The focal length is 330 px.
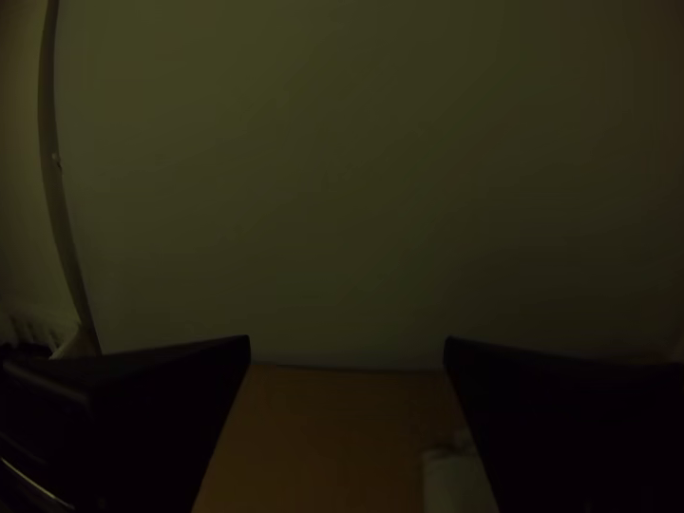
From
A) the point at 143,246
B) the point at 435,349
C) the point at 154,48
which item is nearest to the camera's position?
the point at 154,48

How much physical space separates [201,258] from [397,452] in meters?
0.46

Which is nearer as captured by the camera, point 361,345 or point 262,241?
point 262,241

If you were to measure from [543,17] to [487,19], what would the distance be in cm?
11.4

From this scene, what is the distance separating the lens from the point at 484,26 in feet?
1.24

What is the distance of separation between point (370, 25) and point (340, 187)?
259 mm

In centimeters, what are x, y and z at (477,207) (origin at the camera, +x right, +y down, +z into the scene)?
(22.1, -8.1, 50.3)

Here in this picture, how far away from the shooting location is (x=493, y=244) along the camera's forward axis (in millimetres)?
529

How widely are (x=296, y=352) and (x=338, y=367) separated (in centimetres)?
9.0

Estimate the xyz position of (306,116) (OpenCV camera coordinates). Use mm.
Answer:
(-53, -206, 451)

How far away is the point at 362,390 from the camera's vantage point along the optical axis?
56.7cm

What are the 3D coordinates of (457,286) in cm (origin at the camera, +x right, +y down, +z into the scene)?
(20.7, 5.3, 56.4)

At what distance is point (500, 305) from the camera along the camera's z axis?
1.906 feet

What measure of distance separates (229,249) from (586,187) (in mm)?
660

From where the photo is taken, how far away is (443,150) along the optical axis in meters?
0.47

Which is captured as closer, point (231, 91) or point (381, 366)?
point (231, 91)

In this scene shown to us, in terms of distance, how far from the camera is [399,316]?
0.59 metres

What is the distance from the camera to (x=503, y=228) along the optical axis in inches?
20.38

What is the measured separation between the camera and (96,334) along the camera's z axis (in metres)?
0.67

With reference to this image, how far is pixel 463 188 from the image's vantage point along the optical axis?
0.49 meters

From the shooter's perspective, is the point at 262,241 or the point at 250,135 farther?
the point at 262,241

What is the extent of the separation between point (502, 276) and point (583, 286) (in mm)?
227

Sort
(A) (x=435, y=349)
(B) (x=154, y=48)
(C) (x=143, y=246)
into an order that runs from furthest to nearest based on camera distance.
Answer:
(A) (x=435, y=349) → (C) (x=143, y=246) → (B) (x=154, y=48)
